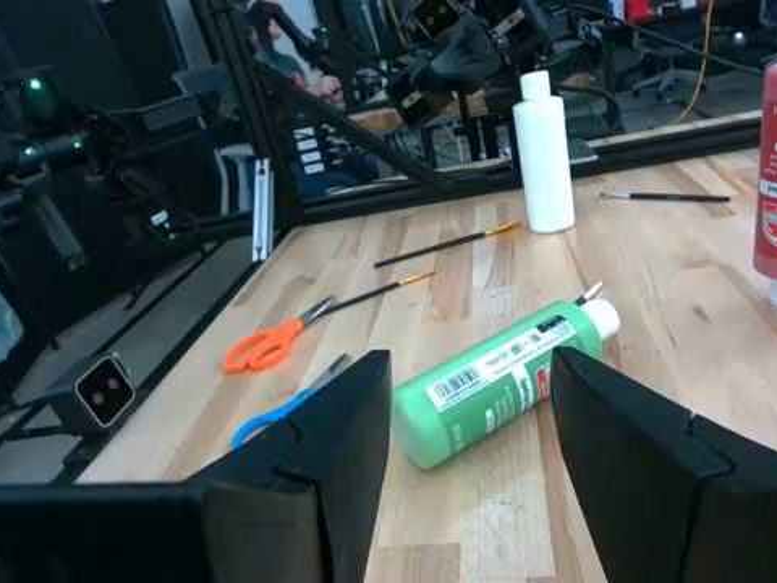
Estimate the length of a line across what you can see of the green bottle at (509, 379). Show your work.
True span ≈ 4.7 cm
Opposite edges: (485, 340), (527, 409)
Span in the image = √((527 − 485)² + (409 − 340)²) = 81 px
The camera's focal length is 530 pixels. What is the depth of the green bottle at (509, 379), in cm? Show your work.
Depth = focal length × true span ÷ span in the image = 530 × 4.7 ÷ 81 = 30.8 cm
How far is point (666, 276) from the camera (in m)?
0.441
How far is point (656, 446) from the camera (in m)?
0.066
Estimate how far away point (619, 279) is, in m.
0.452
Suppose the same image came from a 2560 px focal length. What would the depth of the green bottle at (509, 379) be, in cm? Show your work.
Depth = focal length × true span ÷ span in the image = 2560 × 4.7 ÷ 81 = 148.5 cm
